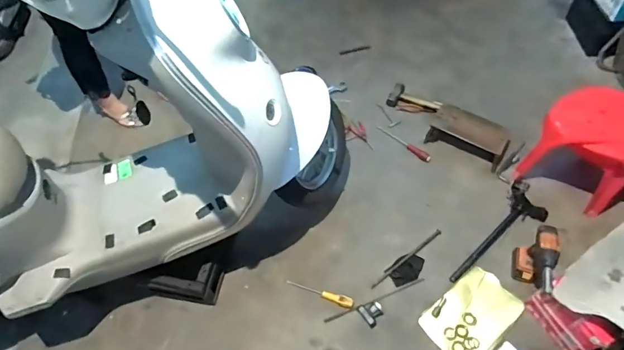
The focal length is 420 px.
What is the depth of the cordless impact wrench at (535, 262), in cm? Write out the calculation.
Edges: (544, 224), (544, 292)
Physical span across the line of sight ≈ 21.6 cm
Apparent span = 292 - 224 = 68 px
Depth = focal length × physical span / apparent span = 420 × 21.6 / 68 = 133.4 cm
